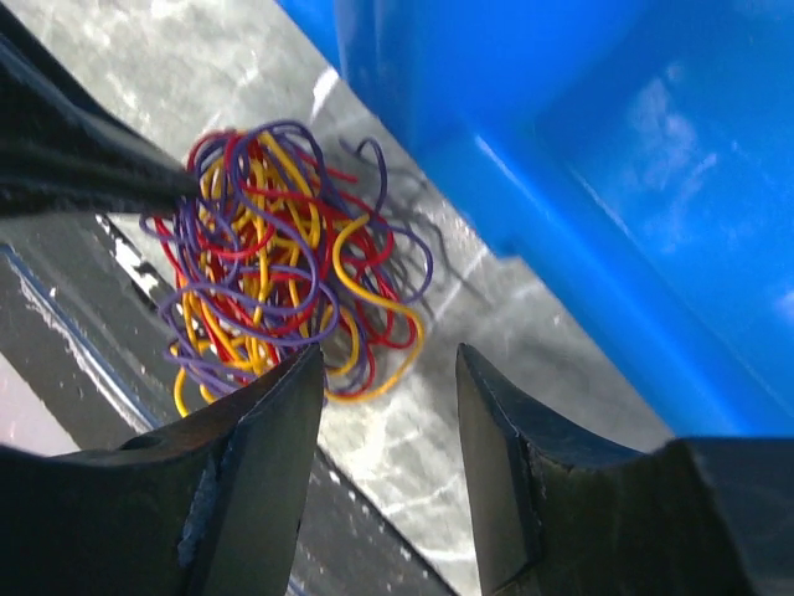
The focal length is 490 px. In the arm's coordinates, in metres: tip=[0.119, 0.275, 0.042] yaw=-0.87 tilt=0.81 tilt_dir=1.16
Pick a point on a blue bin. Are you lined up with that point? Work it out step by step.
Blue bin: at (608, 137)
Spot straight below the gripper: (423, 336)
Offset right in the picture ~ 0.057 m
Offset up in the picture ~ 0.064 m
Picture right, in the arm's axes = (cos(yaw), sin(yaw)) = (cos(-0.87), sin(-0.87)) = (0.645, -0.764)
Picture up, in the arm's axes = (-sin(yaw), cos(yaw)) = (0.764, 0.645)
Move = offset right * picture right + offset up * picture up = 0.057 * (0.645, -0.764) + 0.064 * (0.764, 0.645) = (0.086, -0.002) m
Goal = tip + move = (0.119, 0.275) + (0.086, -0.002) = (0.205, 0.273) m
Distance to move = sqrt(0.086**2 + (-0.002)**2) = 0.086 m
Lined up (within 0.02 m)? 0.086 >= 0.02, so no
